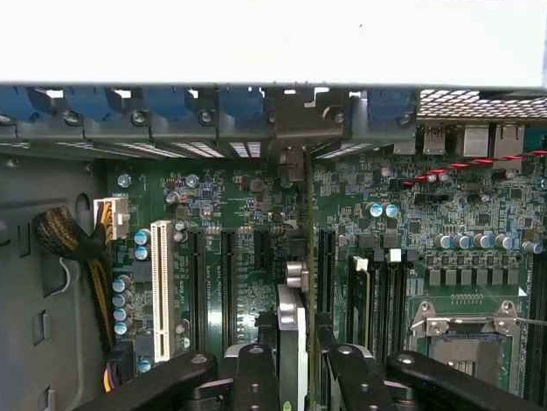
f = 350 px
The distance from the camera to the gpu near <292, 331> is 138 millimetres.
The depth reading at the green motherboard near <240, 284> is 221 millimetres.
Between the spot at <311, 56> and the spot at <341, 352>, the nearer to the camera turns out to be the spot at <311, 56>.
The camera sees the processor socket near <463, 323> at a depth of 223 millimetres.
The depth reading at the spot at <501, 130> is 190 millimetres.
